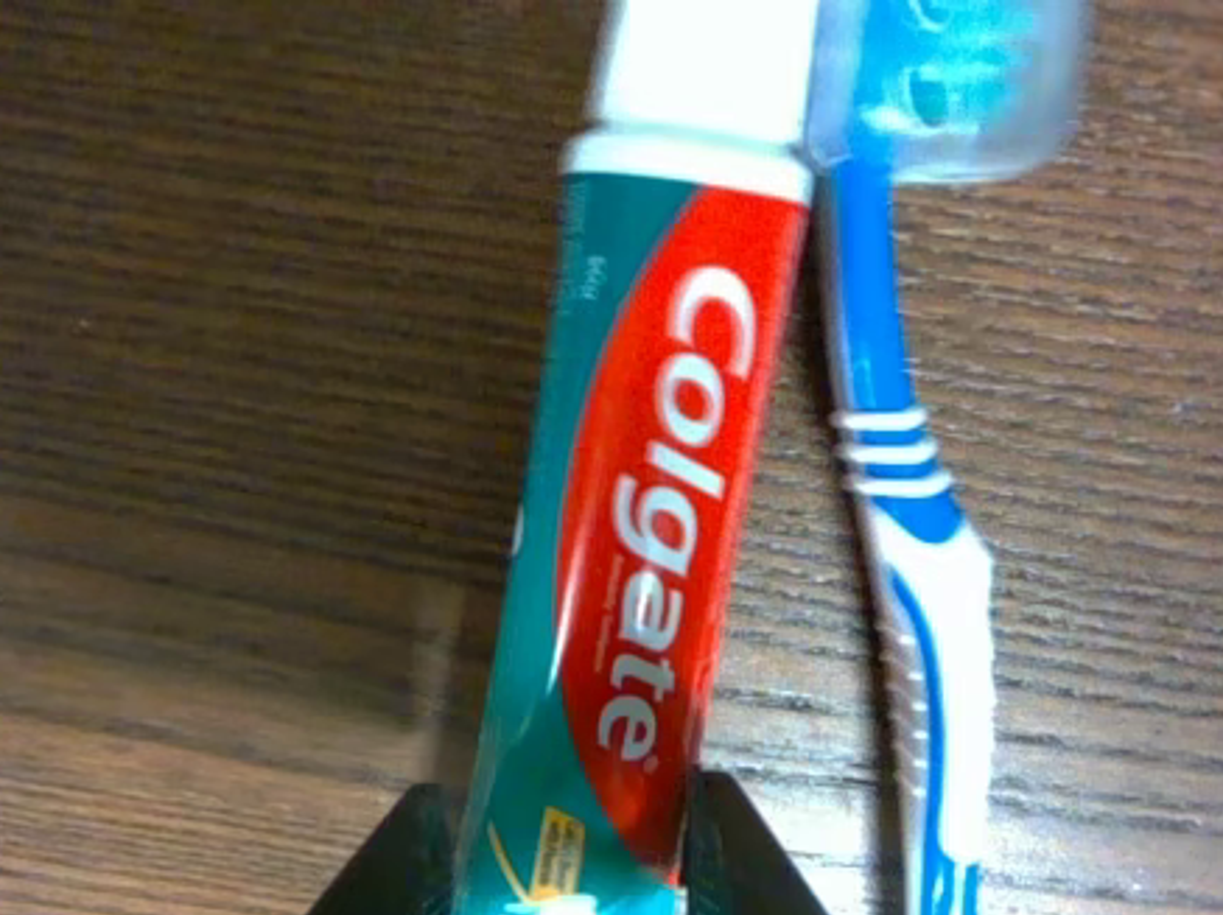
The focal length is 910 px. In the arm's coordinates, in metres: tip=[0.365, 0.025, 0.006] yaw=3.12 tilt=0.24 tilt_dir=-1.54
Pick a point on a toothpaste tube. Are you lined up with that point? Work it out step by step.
Toothpaste tube: pixel (687, 177)
Where the gripper would land: (530, 834)
Offset right in the image ≈ 0.015 m
Offset up in the image ≈ 0.065 m
Image right, in the arm's axes = (cos(yaw), sin(yaw)) = (cos(3.12), sin(3.12)) = (-1.000, 0.022)
Image up, in the arm's axes = (-sin(yaw), cos(yaw)) = (-0.022, -1.000)
Move = offset right × image right + offset up × image up = 0.015 × (-1.000, 0.022) + 0.065 × (-0.022, -1.000) = (-0.016, -0.065) m
New position = tip + move = (0.365, 0.025) + (-0.016, -0.065) = (0.349, -0.040) m
Length of the move = √((-0.016)² + (-0.065)²) = 0.067 m
Lined up (within 0.02 m)? 0.067 ≥ 0.02, so no
